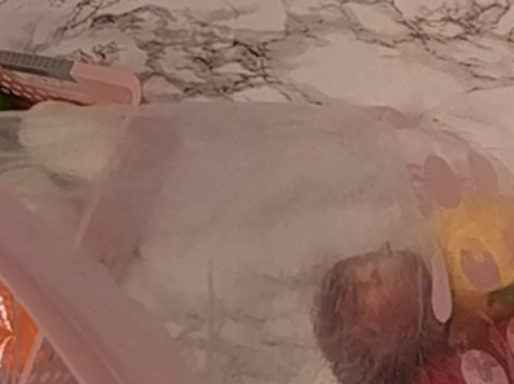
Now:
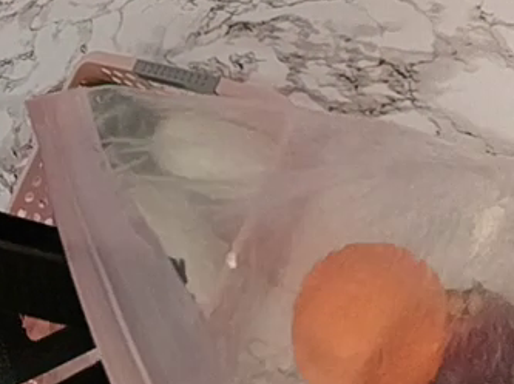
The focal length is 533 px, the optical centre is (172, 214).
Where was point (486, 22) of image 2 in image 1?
[338, 0]
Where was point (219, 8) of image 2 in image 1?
[86, 3]
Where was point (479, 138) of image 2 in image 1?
[329, 106]
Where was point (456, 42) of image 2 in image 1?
[307, 20]
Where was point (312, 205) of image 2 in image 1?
[165, 178]
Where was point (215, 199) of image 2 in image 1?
[71, 176]
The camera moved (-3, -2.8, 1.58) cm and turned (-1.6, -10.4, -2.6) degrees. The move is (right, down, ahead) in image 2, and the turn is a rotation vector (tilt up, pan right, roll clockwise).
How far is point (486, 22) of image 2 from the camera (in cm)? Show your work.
Same point in image 1: (338, 0)
Lens distortion: too large to triangulate
Depth ~ 33.6 cm
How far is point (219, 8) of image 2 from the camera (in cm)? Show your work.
Same point in image 1: (86, 3)
Lens distortion: too large to triangulate
Depth ~ 47.2 cm
